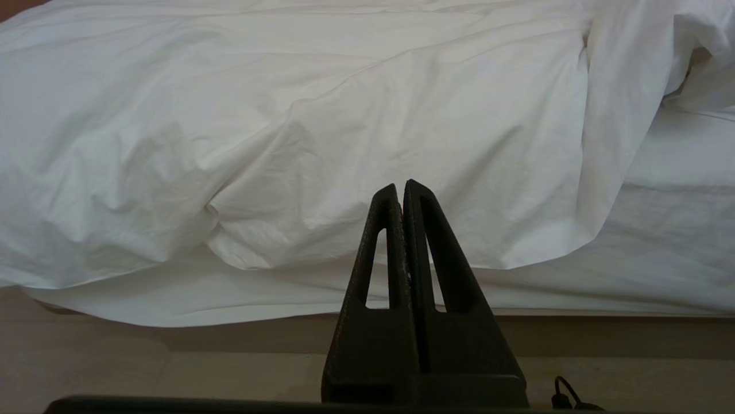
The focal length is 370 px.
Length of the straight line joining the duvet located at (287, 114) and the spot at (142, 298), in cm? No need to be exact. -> 32 cm
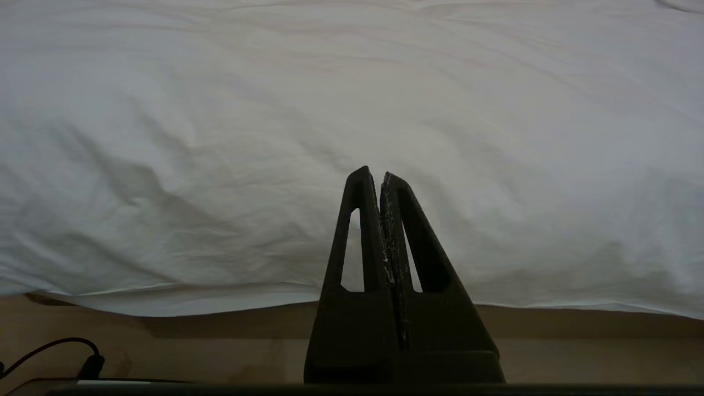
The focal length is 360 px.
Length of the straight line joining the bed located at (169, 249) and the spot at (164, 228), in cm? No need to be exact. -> 3 cm
